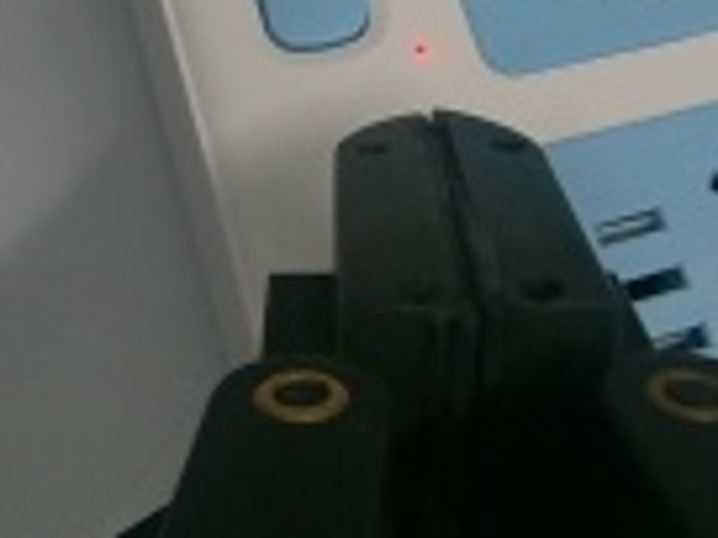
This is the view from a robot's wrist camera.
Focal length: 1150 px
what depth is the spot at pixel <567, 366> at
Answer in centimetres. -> 8.0 cm
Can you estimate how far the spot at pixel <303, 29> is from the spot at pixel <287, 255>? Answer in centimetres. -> 2.5 cm
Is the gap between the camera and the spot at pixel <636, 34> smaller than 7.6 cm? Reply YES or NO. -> NO
